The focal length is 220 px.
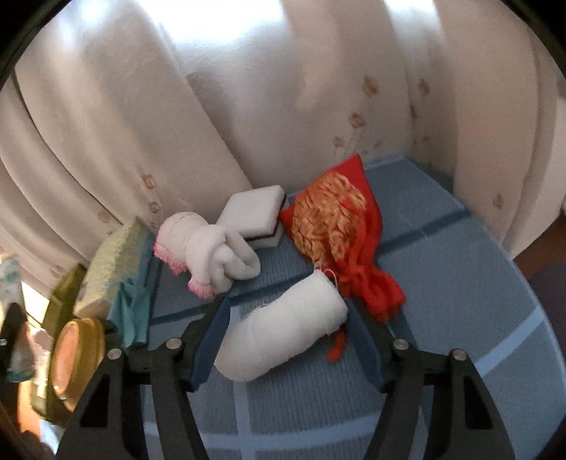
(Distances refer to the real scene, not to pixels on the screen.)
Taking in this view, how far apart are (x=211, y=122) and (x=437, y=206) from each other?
0.20 meters

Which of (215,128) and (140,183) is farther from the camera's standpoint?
(140,183)

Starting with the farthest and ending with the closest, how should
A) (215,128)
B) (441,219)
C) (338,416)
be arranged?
(215,128) → (441,219) → (338,416)

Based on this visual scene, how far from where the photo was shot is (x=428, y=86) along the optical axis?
0.14m

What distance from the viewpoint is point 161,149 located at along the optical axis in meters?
0.16

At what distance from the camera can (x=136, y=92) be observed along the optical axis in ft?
0.36

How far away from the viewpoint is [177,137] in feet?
0.51

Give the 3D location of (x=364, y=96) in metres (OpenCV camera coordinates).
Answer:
(0.071, -0.132, 0.153)

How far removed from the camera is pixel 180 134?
0.15 m

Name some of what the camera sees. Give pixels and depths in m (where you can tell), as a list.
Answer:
- white rolled cloth [287,336]: 0.101 m
- blue cloth [442,283]: 0.110 m
- dark band [270,235]

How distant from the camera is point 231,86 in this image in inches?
5.48

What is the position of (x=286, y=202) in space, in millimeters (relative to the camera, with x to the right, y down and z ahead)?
(1, -36, 189)

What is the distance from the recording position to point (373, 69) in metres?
0.13

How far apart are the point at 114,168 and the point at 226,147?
126mm

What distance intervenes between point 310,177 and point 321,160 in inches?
0.93

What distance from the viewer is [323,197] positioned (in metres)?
0.14

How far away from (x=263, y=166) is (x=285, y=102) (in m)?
0.07

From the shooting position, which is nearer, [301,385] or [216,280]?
[301,385]
